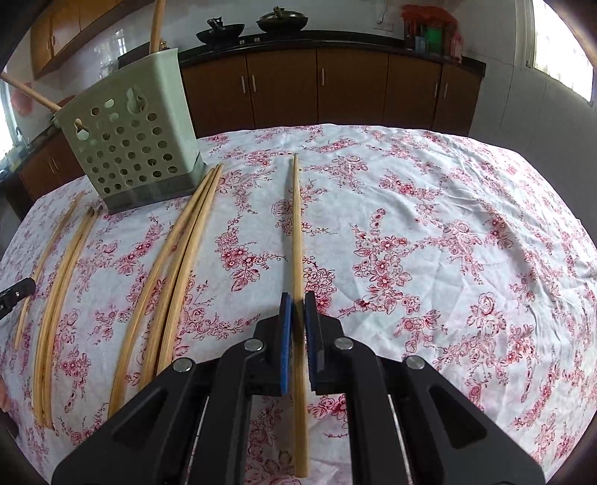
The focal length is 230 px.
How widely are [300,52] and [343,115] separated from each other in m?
0.472

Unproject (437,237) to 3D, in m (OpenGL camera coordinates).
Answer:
(0.112, 0.004, -0.161)

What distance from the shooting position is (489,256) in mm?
143

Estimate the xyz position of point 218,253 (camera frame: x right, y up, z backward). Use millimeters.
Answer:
(-58, -8, -160)

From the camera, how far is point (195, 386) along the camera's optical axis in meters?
0.061

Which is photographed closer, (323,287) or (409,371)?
(409,371)

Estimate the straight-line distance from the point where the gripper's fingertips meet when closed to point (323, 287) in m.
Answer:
0.020

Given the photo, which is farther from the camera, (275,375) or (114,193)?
(114,193)

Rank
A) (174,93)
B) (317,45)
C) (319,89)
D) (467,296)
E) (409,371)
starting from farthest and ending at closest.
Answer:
(319,89), (317,45), (174,93), (467,296), (409,371)

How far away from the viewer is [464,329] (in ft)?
0.358

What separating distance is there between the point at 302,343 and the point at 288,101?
1340mm

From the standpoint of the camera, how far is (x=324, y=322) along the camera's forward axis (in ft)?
0.315

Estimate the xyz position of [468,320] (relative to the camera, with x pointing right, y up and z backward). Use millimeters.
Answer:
(110, -50, -112)

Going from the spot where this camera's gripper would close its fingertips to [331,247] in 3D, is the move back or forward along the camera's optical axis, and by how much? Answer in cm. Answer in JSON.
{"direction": "forward", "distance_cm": 3.0}

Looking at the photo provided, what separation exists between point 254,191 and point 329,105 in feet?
4.088

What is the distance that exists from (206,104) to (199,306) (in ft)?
4.489

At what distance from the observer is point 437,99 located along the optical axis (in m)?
1.079

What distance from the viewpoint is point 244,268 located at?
15.1cm

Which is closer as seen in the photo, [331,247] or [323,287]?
[323,287]

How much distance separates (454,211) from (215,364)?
0.222m

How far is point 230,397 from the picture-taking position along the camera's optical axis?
53mm

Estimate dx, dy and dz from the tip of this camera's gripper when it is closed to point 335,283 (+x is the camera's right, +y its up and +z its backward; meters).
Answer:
(0.022, 0.011, -0.011)

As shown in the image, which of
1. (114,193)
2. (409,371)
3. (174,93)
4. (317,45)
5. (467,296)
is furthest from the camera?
(317,45)

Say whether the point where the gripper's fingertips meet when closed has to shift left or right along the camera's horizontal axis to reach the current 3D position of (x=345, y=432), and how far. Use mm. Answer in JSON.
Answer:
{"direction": "right", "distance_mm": 22}

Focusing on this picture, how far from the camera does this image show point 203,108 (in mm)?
1111

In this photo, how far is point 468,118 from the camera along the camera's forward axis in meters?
1.140

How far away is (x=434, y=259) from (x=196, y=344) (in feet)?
0.552
